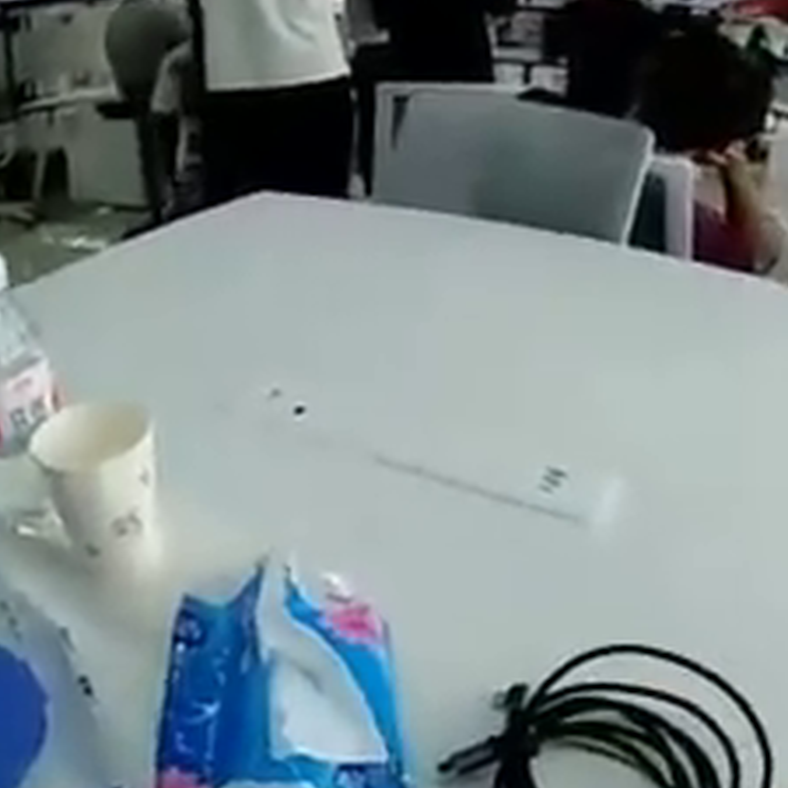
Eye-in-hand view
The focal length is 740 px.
> Report the longest visible dimension of the paper cup.
4 inches
> Which one is closer up, the white power strip near column 488, row 471 or the paper cup?
The paper cup
